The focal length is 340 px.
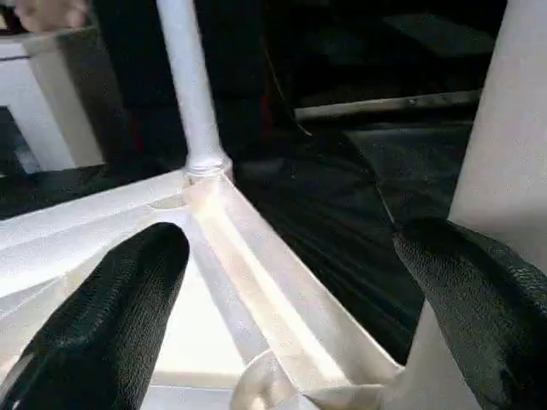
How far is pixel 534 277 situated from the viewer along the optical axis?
2.75 inches

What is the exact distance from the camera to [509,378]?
64 millimetres

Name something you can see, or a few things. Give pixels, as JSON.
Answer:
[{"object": "leg", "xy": [513, 128]}]

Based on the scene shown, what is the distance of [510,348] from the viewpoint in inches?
2.53

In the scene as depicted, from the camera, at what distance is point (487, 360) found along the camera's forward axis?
0.231 feet

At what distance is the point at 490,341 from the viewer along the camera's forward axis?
69mm

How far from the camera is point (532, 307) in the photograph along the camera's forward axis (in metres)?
0.064

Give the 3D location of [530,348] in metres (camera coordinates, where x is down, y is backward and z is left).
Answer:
(0.025, -0.060, -0.046)

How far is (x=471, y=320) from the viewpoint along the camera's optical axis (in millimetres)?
75

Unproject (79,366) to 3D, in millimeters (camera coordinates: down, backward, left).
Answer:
(27, -56, 33)

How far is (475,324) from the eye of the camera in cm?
7.3
